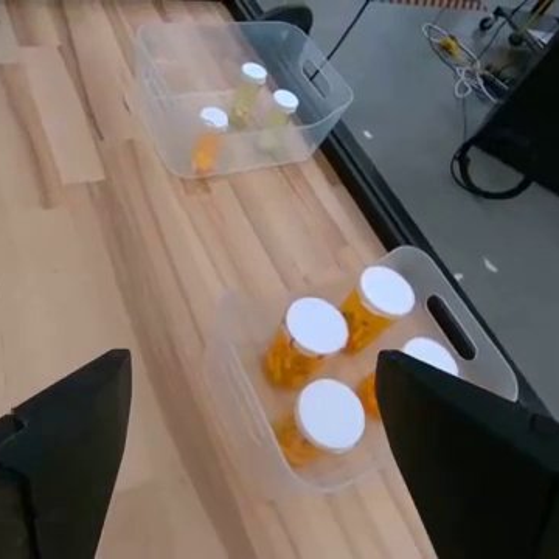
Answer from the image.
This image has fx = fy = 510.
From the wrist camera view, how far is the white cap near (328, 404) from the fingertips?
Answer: 22.9 centimetres
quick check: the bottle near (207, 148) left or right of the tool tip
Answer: left
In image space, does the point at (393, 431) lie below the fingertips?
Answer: yes
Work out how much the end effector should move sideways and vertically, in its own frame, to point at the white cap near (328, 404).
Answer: 6.3 centimetres right / 12.9 centimetres down
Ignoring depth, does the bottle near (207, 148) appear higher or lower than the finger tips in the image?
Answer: higher
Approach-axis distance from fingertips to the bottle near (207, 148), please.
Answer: 39.4 centimetres
